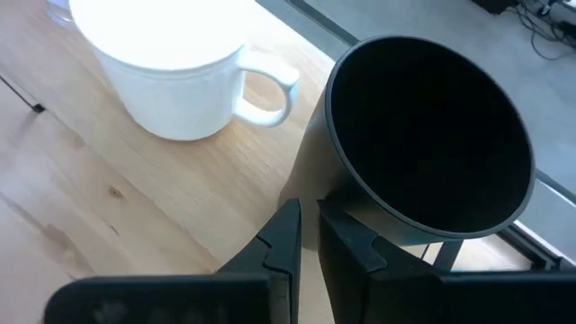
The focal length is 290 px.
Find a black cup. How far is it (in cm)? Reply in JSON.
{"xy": [415, 157], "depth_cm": 15.1}
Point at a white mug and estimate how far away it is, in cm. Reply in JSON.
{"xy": [175, 70], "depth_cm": 13.3}
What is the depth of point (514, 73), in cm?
185.9
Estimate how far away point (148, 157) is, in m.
0.205
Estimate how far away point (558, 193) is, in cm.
158.7
